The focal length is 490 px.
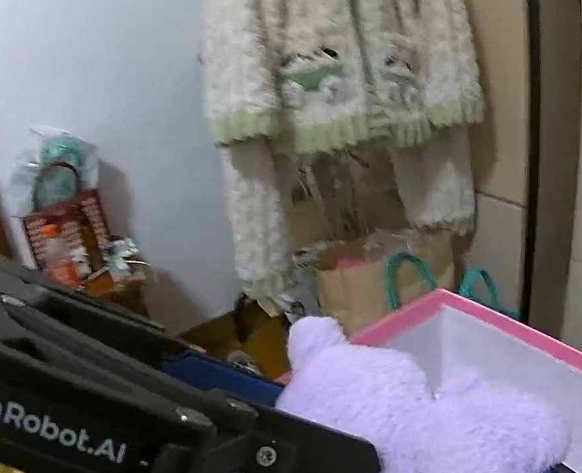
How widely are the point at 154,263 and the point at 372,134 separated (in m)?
0.87

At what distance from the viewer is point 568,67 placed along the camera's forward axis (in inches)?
38.03

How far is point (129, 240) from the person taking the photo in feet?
4.38

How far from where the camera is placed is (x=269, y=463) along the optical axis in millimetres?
107

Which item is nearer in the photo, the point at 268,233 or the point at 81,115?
the point at 268,233

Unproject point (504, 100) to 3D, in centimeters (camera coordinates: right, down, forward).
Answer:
(45.5, -32.5, 102.0)

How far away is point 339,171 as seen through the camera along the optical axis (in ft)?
4.98

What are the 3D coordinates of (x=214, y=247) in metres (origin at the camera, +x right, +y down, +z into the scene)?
(-0.250, 0.031, 1.624)

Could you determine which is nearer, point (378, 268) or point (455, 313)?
point (455, 313)

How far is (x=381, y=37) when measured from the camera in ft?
3.03

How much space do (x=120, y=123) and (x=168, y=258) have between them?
0.45m

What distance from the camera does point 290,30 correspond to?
2.799 feet

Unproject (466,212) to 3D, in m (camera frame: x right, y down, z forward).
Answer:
(0.425, -0.068, 1.171)

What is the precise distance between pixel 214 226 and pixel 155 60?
22.39 inches

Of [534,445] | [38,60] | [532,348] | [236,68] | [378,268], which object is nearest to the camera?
[534,445]

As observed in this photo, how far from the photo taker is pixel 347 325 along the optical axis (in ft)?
3.67

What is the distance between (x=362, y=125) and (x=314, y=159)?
596 millimetres

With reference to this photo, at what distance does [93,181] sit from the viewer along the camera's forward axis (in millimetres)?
1295

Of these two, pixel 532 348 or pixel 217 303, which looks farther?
pixel 217 303

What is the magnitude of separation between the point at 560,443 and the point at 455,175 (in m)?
1.09

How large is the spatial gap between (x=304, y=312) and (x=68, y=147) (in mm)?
790

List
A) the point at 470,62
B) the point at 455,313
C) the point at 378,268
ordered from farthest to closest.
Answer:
the point at 378,268, the point at 470,62, the point at 455,313

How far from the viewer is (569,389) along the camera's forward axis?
0.26 metres
